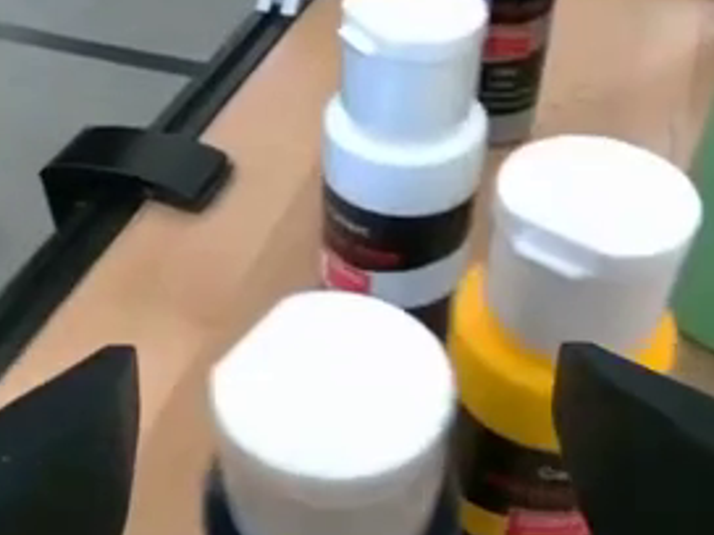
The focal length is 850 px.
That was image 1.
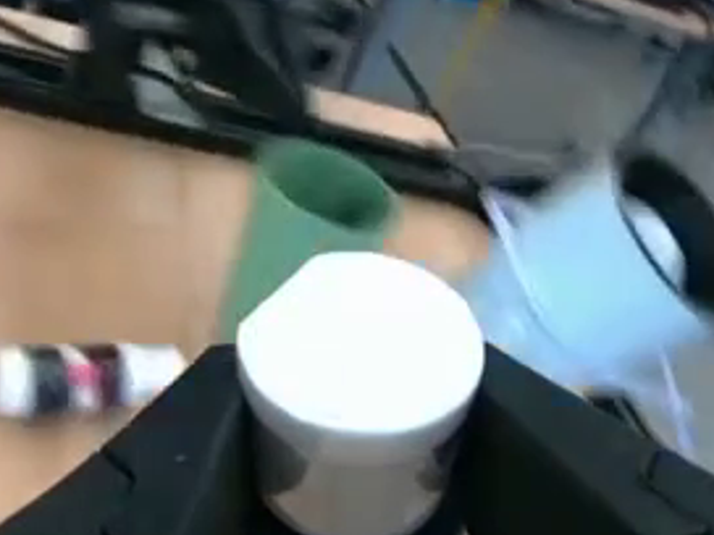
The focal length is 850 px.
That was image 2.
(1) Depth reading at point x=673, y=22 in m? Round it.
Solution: approximately 2.54 meters
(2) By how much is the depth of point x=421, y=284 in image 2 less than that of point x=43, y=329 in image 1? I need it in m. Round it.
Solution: 0.13 meters
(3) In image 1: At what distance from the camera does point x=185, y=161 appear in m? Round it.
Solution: approximately 0.27 meters
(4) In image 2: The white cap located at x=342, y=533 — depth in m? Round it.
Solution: approximately 0.09 meters
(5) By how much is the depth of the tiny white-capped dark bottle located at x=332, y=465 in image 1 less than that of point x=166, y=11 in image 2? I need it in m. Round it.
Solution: 0.37 meters
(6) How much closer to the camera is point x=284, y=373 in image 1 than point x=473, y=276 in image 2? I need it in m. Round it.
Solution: 0.42 meters
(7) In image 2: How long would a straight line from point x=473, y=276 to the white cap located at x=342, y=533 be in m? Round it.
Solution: approximately 0.43 meters
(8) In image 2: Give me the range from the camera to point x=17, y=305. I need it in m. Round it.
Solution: approximately 0.48 meters
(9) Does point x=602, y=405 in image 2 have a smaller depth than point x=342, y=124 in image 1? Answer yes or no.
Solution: no
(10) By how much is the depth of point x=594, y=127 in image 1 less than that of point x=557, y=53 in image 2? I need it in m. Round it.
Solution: 4.01 meters
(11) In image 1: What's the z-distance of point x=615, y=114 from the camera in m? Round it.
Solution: approximately 0.31 meters
